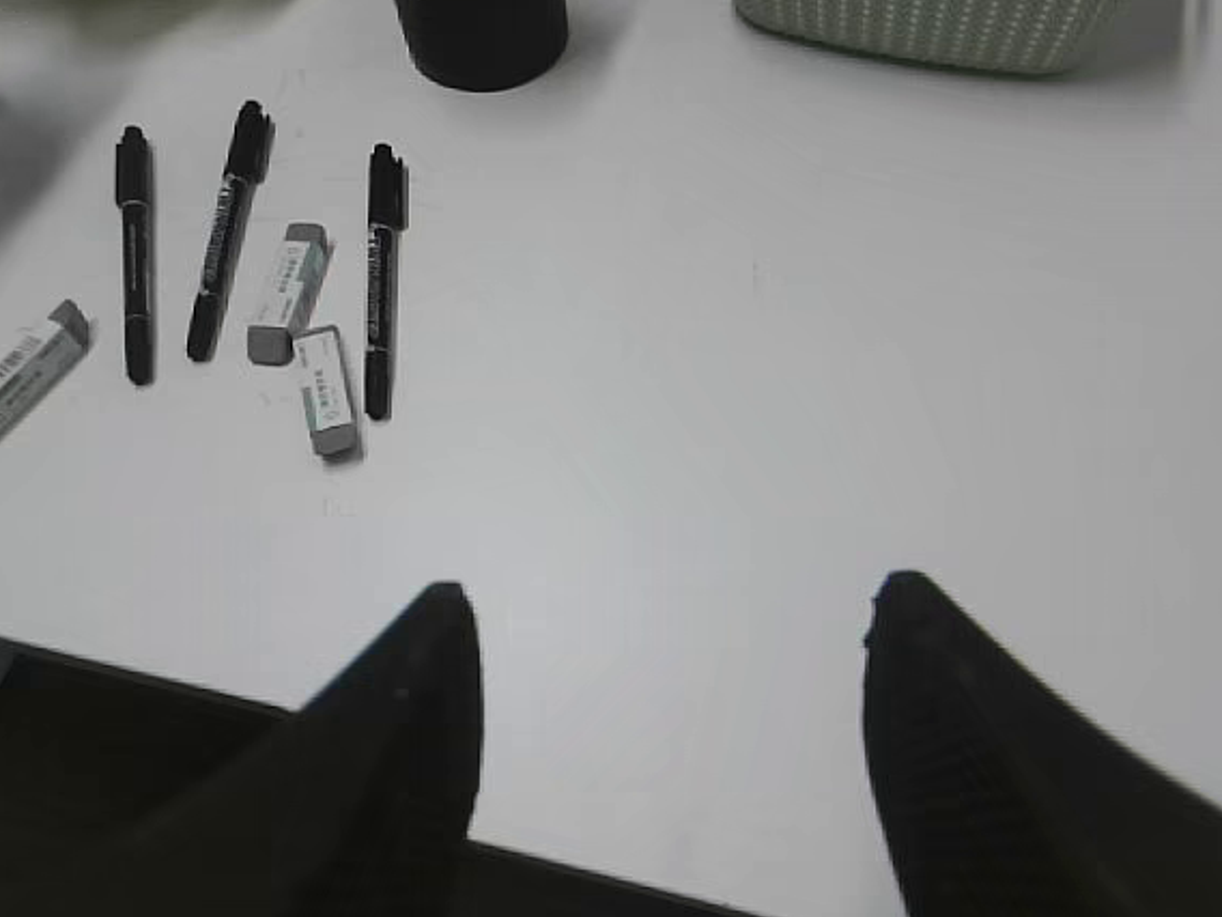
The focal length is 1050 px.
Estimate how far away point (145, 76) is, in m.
0.488
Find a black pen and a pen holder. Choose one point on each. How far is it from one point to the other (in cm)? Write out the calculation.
Black pen: pixel (242, 175), depth ≈ 44.5 cm
Pen holder: pixel (485, 29), depth ≈ 45.8 cm
Gap across the image ≈ 11.9 cm
Depth gap = 45.8 − 44.5 = 1.3 cm
Total distance = √(gap across the image² + depth gap²) = √(11.9² + 1.3²) = 12.0 cm
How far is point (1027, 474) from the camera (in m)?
0.367
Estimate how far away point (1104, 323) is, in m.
0.400
